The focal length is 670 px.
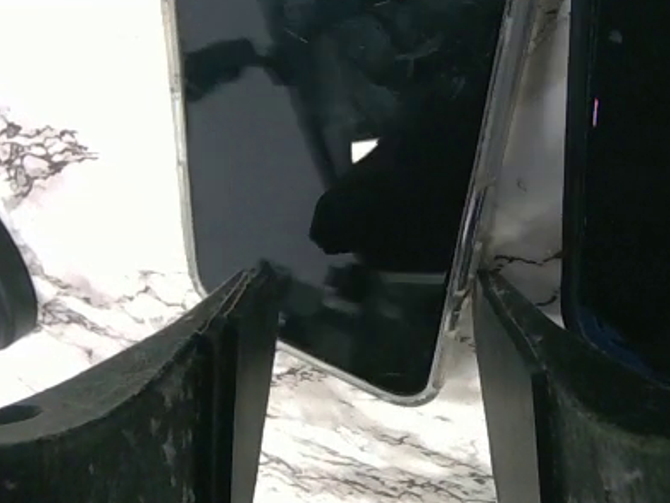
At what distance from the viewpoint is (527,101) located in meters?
0.119

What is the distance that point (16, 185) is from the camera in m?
0.245

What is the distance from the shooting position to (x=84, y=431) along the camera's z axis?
67mm

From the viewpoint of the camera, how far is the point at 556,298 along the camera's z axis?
141mm

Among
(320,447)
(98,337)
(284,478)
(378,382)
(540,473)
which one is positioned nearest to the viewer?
(540,473)

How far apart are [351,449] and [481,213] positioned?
115mm

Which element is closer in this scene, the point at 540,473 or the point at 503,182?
the point at 540,473

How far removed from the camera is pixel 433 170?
0.420ft

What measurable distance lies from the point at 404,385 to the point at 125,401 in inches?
3.85

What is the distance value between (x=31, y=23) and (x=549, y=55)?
5.76 inches

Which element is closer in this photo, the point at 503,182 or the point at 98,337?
the point at 503,182

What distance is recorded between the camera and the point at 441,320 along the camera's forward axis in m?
0.149

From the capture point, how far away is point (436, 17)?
0.111 meters

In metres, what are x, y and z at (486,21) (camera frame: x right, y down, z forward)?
(0.025, -0.038, 0.106)

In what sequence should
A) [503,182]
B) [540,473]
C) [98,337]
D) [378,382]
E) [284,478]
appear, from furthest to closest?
[98,337]
[284,478]
[378,382]
[503,182]
[540,473]

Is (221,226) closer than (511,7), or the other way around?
(511,7)

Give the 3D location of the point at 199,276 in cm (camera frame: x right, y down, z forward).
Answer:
(-3.7, 0.7, 19.2)

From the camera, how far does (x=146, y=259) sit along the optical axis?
22.4cm

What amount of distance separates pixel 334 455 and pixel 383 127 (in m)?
0.135

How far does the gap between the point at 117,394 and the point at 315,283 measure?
8.4 cm

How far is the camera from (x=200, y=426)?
96mm

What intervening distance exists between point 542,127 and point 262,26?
0.194 ft

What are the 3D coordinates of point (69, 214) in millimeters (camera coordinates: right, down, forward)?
(-90, -13, 236)
